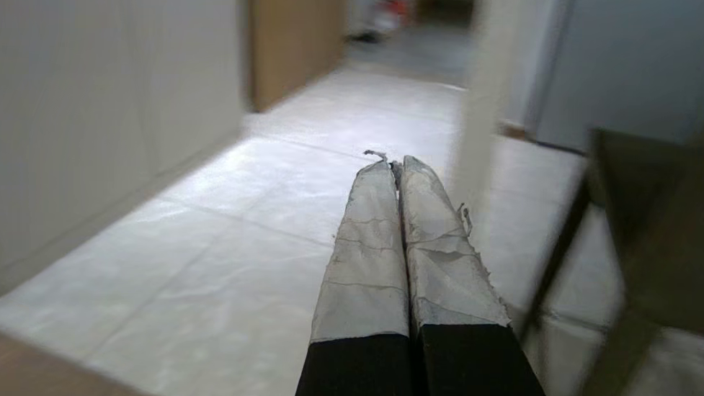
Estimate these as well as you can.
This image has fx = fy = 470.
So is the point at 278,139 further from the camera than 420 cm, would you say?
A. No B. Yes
A
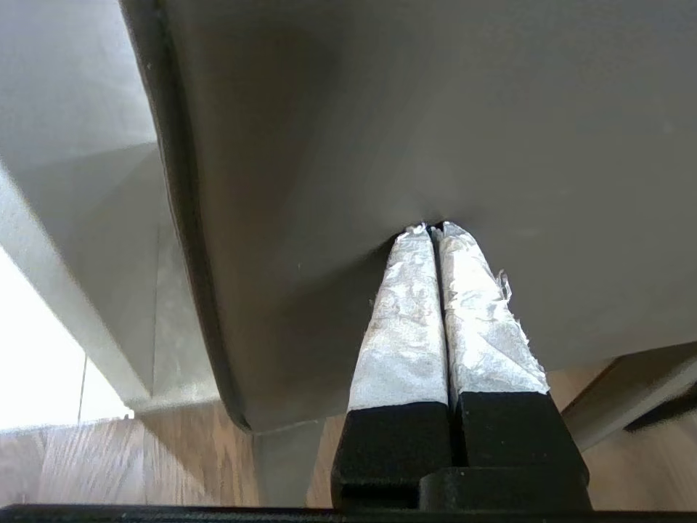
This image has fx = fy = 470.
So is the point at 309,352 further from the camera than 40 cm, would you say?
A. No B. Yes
A
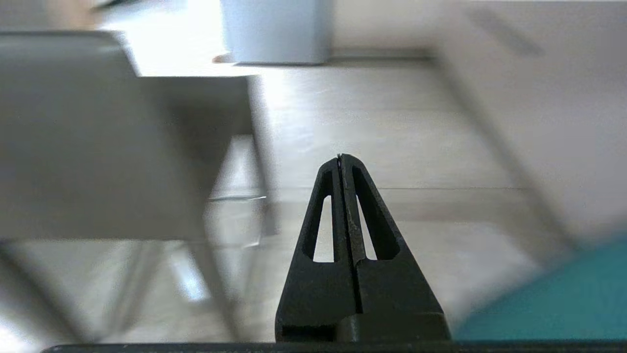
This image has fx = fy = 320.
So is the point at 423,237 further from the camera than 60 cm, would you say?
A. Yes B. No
A
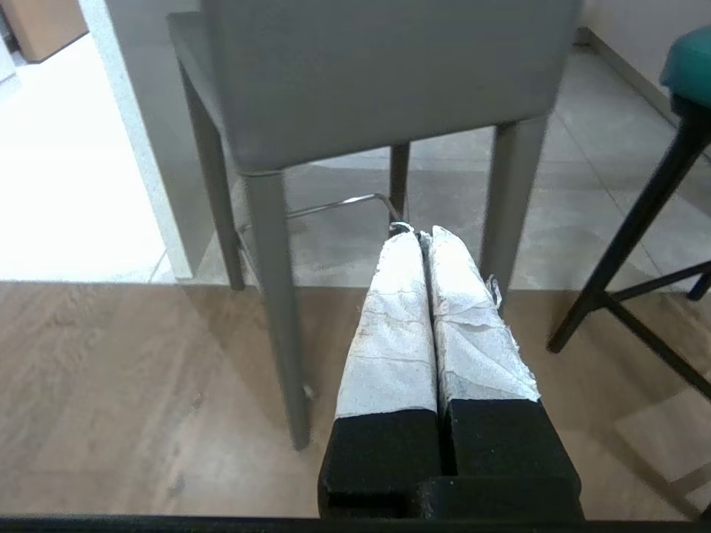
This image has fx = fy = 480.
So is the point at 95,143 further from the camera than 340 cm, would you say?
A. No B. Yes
A
